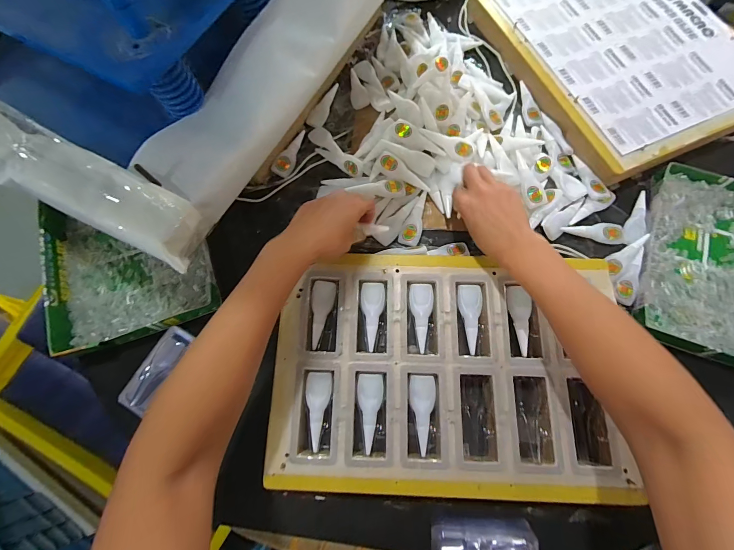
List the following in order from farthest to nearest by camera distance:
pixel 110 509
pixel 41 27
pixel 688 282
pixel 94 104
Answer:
pixel 688 282 > pixel 94 104 > pixel 41 27 > pixel 110 509

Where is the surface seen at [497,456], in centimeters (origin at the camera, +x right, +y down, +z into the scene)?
(14.5, 20.1, 38.1)

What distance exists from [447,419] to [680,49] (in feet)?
2.198

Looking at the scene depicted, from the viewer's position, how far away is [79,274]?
48.7cm

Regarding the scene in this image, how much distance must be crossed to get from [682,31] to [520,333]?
58.0cm

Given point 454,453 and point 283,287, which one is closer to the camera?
point 283,287

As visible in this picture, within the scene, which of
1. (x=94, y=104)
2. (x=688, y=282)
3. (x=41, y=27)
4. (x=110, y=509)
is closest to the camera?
(x=110, y=509)

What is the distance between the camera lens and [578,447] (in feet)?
1.258

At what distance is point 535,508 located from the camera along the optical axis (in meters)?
0.396

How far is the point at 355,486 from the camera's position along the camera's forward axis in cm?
37.4

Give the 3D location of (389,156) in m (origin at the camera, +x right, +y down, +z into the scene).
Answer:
(0.032, -0.170, 0.489)

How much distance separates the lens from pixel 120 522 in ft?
0.745

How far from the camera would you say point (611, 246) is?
483 millimetres

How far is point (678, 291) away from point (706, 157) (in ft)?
0.852

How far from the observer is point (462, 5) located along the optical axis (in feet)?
2.031

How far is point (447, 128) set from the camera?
0.506 meters

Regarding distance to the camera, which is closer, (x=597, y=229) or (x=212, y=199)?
(x=212, y=199)

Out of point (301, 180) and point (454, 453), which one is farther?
point (301, 180)

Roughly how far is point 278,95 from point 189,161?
12.3cm

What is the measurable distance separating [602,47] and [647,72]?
7.9 cm

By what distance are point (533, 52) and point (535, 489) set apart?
0.620 metres

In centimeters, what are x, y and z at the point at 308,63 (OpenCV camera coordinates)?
(-6.8, -24.4, 39.3)

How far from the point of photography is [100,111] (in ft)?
1.226
